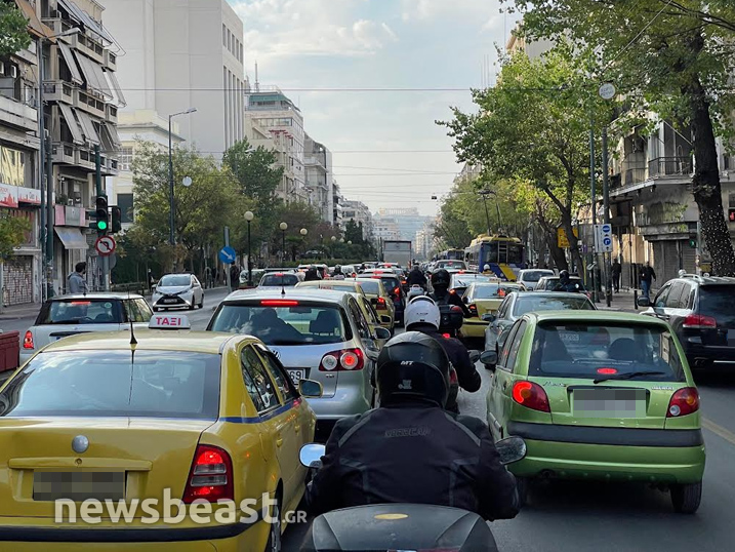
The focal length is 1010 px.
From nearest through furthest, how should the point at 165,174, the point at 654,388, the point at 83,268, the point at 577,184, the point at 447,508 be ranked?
the point at 447,508 < the point at 654,388 < the point at 83,268 < the point at 577,184 < the point at 165,174

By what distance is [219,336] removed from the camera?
622 centimetres

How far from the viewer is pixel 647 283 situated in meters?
42.1

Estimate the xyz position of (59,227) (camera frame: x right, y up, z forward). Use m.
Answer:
(-16.22, 2.57, 53.05)

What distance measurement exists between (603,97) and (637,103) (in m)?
0.89

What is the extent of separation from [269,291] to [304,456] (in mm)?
6418

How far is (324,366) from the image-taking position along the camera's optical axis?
943 cm

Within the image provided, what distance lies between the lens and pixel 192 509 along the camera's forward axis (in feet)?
15.5

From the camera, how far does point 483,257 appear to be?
6288cm

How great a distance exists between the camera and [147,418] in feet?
16.5

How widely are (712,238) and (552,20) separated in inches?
256

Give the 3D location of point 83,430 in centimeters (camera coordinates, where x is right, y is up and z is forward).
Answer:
(-134, -73, 474)

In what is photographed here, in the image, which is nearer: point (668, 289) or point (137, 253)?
point (668, 289)

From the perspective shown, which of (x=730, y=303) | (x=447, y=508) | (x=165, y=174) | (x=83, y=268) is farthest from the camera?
(x=165, y=174)

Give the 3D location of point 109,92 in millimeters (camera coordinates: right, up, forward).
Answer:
(-15805, 11196, 61553)

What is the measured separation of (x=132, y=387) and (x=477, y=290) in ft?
57.1

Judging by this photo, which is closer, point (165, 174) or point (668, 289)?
point (668, 289)

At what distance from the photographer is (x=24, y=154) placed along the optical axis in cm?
4892

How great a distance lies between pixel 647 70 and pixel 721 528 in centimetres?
1616

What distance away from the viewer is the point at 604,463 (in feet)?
24.1

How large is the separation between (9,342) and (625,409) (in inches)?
505

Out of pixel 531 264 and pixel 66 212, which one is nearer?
pixel 66 212

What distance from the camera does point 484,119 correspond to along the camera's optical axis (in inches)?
1845
